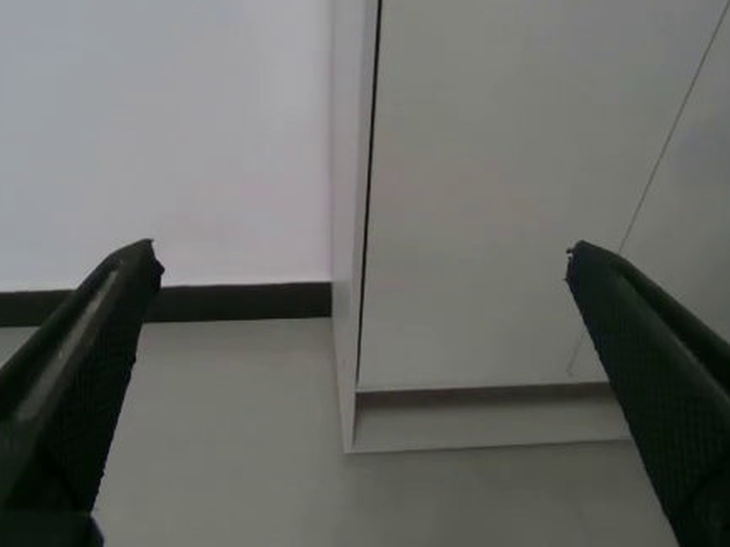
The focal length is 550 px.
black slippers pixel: Not in the image
